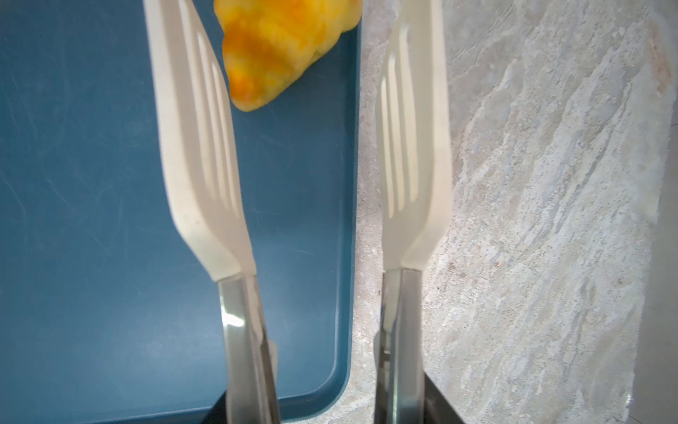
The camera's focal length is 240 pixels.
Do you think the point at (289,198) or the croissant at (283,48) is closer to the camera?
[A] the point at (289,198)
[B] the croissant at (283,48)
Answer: B
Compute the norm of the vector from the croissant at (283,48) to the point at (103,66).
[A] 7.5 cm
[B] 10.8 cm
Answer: B
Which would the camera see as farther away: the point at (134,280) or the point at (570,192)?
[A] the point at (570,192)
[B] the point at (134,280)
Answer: A
